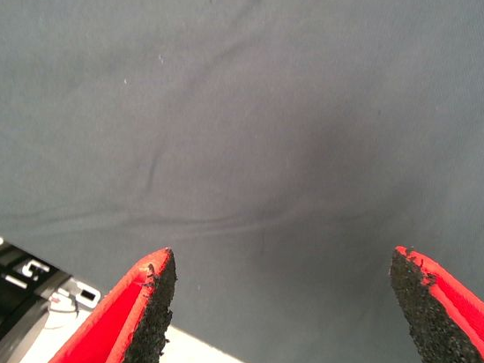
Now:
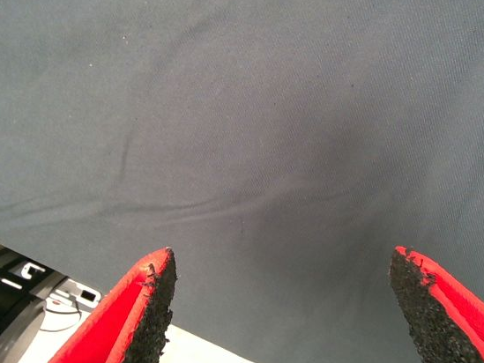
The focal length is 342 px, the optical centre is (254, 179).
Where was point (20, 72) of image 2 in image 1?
[56, 86]
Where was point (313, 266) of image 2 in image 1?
[330, 283]
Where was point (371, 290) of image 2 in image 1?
[385, 308]
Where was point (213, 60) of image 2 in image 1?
[246, 82]
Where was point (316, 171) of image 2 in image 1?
[339, 192]
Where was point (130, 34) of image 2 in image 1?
[166, 54]
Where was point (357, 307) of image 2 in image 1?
[371, 325]
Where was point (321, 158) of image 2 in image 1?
[344, 179]
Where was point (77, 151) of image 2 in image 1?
[106, 164]
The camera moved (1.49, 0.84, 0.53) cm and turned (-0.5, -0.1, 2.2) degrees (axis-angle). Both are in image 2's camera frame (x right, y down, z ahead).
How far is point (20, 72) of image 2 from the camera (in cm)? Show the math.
In image 1: (56, 86)
Lens distortion: small
Corrected for the turn = (56, 86) rotated by (0.5, 0.1, -2.2) degrees = (53, 91)
Disparity in x = 53 - 20 = 33 px
Pixels from centre = 53 - 254 = -201 px
Depth = (focal length * move right - pixels from centre * move ahead) / disparity = (342 * 1.49 - (-201) * 0.53) / 33 = (509.58 - (-106.53)) / 33 = 616.11 / 33 = 18.7 cm
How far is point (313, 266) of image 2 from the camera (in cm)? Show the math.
In image 1: (330, 283)
Lens distortion: small
Corrected for the turn = (330, 283) rotated by (0.5, 0.1, -2.2) degrees = (334, 277)
Disparity in x = 334 - 313 = 21 px
Pixels from centre = 334 - 254 = 80 px
Depth = (focal length * move right - pixels from centre * move ahead) / disparity = (342 * 1.49 - 80 * 0.53) / 21 = (509.58 - 42.4) / 21 = 467.18 / 21 = 22.2 cm
